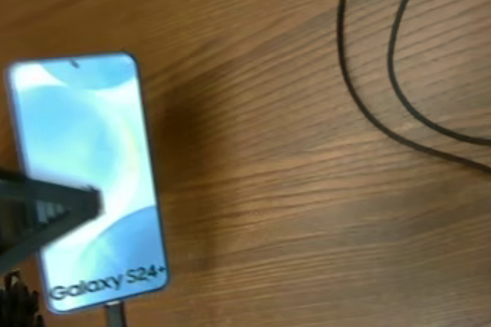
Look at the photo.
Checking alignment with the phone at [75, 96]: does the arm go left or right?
left
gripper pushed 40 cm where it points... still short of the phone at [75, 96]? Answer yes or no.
No.
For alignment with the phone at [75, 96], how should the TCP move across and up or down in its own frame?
Left by 12.6 cm, down by 3.0 cm.
